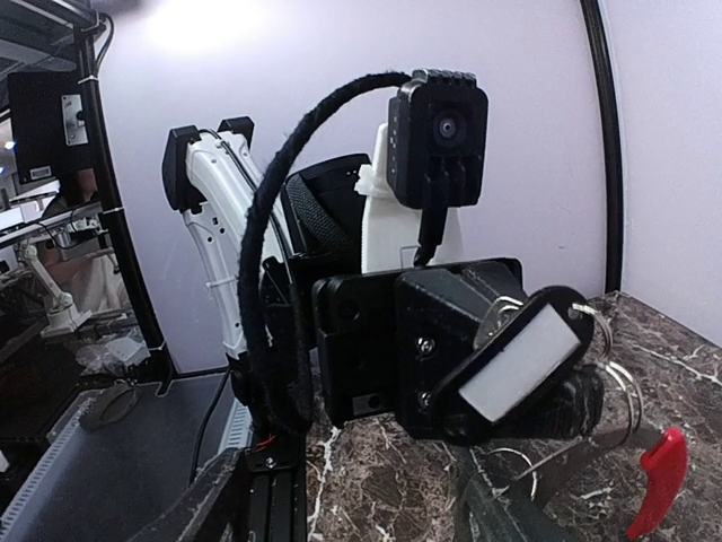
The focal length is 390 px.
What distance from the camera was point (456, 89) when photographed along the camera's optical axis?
0.129m

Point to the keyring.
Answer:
(608, 334)

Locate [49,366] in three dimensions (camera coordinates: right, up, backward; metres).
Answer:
(-2.457, -0.770, -2.430)

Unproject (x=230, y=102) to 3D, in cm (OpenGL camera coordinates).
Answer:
(-20.2, 28.7, -59.2)

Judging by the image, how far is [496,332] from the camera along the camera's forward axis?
0.339 ft

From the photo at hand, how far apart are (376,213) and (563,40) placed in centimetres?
76.4

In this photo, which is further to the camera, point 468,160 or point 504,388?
point 468,160

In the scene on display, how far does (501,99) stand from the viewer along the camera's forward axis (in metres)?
0.641

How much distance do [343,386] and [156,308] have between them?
25.60 inches

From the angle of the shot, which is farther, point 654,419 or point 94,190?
point 94,190

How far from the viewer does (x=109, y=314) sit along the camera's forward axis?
1.118 meters

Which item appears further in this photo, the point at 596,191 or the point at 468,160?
the point at 596,191

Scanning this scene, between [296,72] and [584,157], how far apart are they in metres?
0.604

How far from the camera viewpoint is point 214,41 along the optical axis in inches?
21.78

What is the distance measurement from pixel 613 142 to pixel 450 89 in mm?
777

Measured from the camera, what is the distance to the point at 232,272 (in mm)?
443

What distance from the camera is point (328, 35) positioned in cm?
57.5

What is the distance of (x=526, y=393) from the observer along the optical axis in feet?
0.308
